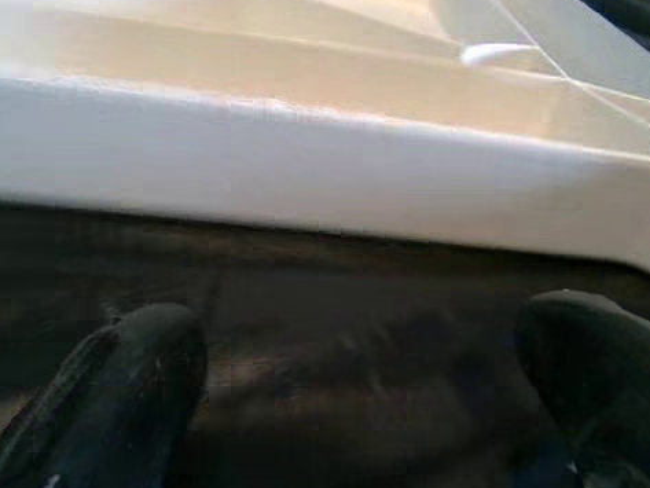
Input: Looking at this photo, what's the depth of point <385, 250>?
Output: 14.2 cm
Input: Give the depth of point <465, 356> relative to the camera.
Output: 12.4 cm
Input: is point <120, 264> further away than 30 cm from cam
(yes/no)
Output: no
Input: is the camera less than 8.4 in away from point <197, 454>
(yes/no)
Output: yes
